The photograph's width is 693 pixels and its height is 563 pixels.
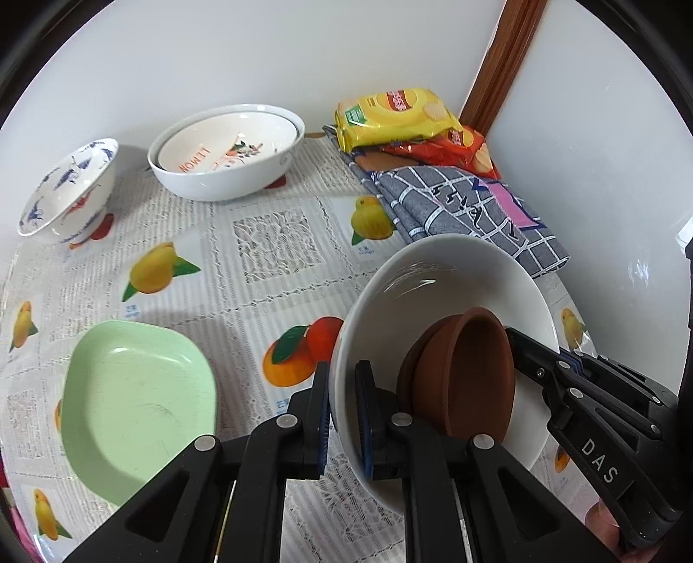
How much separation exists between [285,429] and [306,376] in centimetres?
13.6

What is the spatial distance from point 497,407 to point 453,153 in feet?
1.27

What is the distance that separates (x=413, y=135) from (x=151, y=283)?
37.7cm

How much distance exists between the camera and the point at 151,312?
0.20m

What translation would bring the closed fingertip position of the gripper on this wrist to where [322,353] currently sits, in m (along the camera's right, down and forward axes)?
(-0.017, 0.008, 0.085)

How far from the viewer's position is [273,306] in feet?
0.75

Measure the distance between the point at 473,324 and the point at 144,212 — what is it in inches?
14.02

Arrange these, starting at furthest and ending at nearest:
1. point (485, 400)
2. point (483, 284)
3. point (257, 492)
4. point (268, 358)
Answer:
1. point (268, 358)
2. point (483, 284)
3. point (485, 400)
4. point (257, 492)

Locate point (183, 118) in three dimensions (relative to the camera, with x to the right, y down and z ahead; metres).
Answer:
(-0.238, -0.274, 0.274)

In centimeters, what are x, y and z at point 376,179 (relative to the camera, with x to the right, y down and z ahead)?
(4.2, -14.9, 30.2)

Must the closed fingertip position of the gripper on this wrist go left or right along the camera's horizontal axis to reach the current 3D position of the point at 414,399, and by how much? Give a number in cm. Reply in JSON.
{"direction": "right", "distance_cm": 2.7}

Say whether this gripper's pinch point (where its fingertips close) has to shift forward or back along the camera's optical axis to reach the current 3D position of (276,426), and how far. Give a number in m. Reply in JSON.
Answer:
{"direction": "back", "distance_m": 0.059}

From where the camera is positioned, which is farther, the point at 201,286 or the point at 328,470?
the point at 201,286

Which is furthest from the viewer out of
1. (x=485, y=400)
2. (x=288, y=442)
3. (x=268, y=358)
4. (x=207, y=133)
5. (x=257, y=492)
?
(x=207, y=133)

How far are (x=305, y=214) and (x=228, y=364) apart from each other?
177mm

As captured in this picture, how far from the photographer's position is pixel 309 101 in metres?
0.35

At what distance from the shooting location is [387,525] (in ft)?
0.50

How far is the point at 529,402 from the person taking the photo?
11.1cm

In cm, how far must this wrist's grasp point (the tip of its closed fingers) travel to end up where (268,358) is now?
9.6

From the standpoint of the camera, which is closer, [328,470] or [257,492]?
[257,492]

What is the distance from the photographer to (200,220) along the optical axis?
258 mm

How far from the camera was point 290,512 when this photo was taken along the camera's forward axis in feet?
0.49

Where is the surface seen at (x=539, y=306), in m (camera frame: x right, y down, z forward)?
(0.103, 0.003, 0.111)

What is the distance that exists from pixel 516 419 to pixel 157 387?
242mm

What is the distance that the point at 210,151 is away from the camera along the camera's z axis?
29.9 cm

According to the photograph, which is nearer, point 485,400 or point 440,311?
point 485,400

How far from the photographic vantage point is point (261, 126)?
30.6 cm
